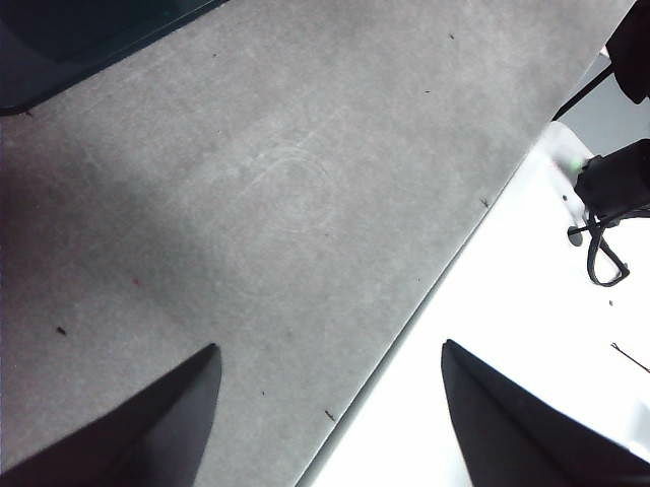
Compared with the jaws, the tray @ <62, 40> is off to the left.
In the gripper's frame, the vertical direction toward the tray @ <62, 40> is up.
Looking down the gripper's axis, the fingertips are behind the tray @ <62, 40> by 19 centimeters.
